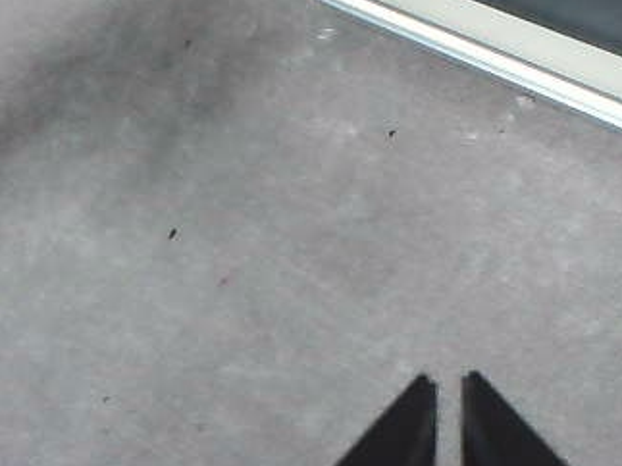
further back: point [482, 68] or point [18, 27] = Point [18, 27].
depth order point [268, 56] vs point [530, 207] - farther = Point [268, 56].
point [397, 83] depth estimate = 45 cm.
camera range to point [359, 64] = 47 cm.
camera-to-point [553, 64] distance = 38 cm.
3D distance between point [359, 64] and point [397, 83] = 3 cm.
